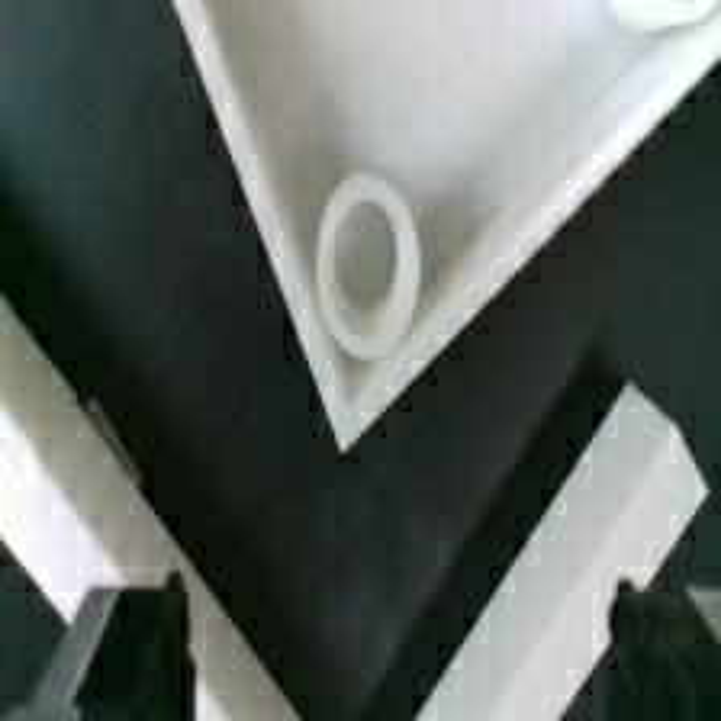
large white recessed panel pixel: (484, 130)
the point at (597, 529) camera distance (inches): 7.3
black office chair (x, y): Not in the image
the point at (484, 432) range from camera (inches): 7.8
